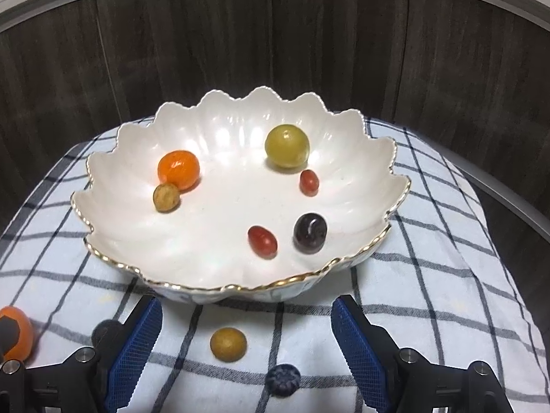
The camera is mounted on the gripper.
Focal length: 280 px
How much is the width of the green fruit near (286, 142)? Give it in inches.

That'd be about 1.8 in.

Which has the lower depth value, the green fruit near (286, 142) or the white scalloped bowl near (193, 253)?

That's the white scalloped bowl.

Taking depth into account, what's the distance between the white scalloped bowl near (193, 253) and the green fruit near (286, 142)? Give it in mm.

My estimate is 144 mm.

